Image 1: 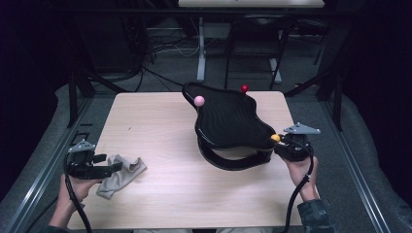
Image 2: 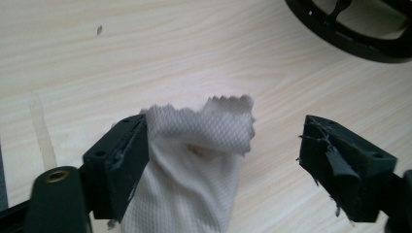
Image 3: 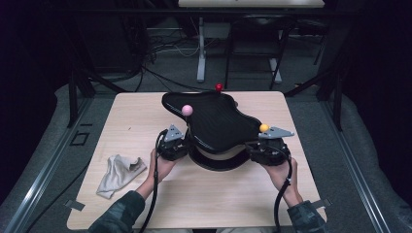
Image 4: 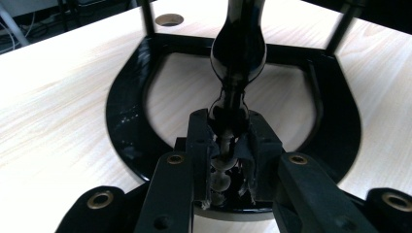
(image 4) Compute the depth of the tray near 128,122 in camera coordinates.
Approximately 203 millimeters.
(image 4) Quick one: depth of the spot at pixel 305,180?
Approximately 62 millimeters.
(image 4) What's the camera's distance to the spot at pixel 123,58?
Approximately 291 millimeters.
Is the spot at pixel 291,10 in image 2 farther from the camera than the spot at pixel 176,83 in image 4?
Yep.
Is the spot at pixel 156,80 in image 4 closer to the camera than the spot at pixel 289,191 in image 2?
Nope.
